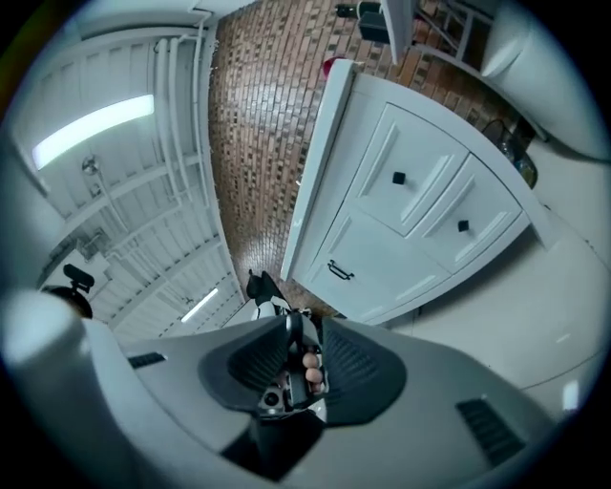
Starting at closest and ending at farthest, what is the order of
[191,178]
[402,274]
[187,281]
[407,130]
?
[407,130] → [402,274] → [191,178] → [187,281]

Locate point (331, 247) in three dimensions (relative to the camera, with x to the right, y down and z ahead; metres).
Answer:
(0.102, 0.018, 0.581)

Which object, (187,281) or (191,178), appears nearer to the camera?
(191,178)

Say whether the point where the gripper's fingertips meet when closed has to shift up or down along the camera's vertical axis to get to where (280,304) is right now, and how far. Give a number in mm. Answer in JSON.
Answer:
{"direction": "down", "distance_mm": 407}

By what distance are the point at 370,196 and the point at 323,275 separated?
1.522 ft

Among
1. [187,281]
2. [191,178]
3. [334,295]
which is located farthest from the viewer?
[187,281]

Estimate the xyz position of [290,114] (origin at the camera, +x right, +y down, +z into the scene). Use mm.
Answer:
(-102, -823, 739)

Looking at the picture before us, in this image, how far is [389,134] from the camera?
0.25 metres

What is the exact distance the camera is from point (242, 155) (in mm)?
1143

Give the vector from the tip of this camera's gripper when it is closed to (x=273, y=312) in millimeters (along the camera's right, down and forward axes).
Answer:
(-227, 438, 846)

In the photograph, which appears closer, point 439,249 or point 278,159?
point 439,249

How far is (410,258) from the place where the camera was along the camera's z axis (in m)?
0.41

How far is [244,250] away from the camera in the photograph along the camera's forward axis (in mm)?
2251

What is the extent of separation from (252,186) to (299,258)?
3.216 feet

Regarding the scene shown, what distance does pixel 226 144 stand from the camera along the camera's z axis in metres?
1.17

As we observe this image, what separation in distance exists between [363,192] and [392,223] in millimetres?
124

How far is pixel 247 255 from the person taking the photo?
229.1 centimetres

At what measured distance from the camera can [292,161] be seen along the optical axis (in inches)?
37.06

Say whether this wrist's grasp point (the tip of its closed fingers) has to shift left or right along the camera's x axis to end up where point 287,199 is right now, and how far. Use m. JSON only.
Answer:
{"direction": "left", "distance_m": 0.149}

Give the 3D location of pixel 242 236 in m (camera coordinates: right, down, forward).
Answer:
(-0.933, -0.102, 2.019)

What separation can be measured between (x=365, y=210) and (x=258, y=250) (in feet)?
5.91

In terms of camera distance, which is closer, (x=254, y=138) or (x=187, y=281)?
(x=254, y=138)

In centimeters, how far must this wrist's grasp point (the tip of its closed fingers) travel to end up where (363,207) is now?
38.7

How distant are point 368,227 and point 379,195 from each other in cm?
11.3

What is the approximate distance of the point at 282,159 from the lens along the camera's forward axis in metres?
0.97

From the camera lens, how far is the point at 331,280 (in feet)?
2.32

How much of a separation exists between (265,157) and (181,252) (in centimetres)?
238.4
